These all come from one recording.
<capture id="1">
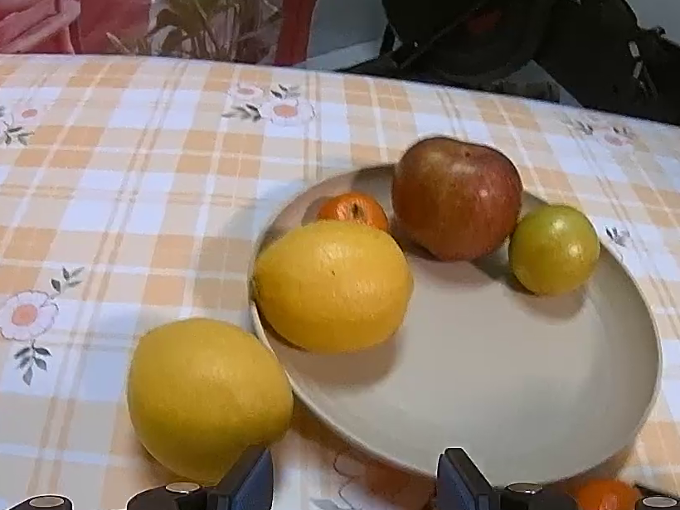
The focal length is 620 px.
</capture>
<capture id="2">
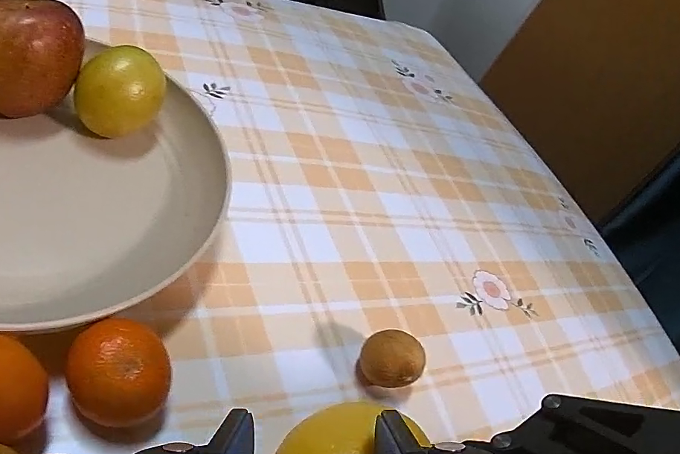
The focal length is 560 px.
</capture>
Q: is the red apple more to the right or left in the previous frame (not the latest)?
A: Right.
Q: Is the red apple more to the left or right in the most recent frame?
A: Left.
